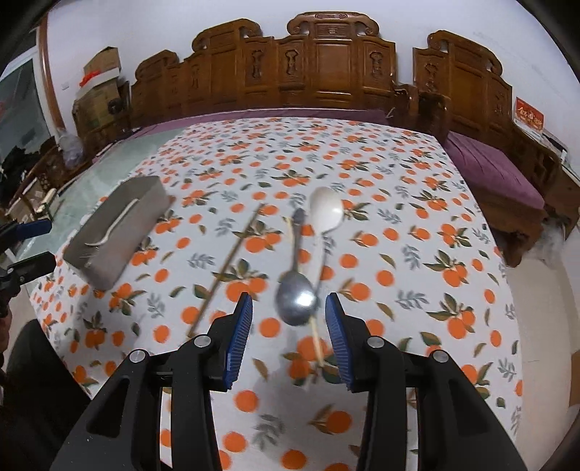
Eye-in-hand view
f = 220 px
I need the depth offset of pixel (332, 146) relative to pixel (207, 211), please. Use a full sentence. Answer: The offset in depth of pixel (332, 146) relative to pixel (207, 211) is 12.5 cm.
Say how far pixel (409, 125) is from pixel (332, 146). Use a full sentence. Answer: From pixel (409, 125) to pixel (332, 146) it is 36.4 cm.
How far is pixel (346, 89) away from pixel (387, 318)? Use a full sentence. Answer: The direct distance between pixel (346, 89) and pixel (387, 318) works out to 124.4 cm.
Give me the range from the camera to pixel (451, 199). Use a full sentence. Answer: Relative to the camera, pixel (451, 199) sits at a depth of 31.2 cm.
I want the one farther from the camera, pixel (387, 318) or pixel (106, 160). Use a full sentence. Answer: Depth comparison of pixel (387, 318) and pixel (106, 160): the farther is pixel (106, 160).
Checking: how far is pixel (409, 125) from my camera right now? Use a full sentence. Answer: Pixel (409, 125) appears at a camera distance of 57.4 cm.
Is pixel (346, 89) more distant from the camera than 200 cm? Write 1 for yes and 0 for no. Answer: 0
